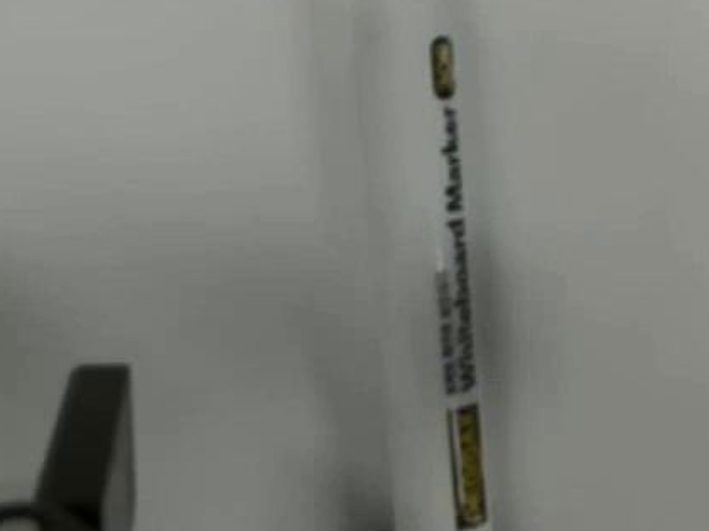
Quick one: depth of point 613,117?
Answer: 0.199 m
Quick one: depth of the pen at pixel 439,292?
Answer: 0.190 m
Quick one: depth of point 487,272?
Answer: 0.203 m
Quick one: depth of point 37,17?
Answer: 0.193 m
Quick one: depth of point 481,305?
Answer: 0.204 m
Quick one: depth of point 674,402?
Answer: 0.207 m
